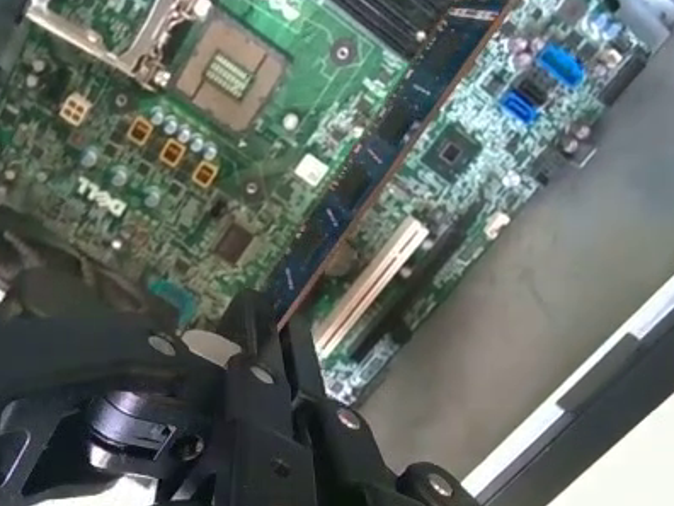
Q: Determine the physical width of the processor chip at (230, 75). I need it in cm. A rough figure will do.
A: 4 centimetres
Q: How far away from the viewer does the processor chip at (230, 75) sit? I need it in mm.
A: 315 millimetres
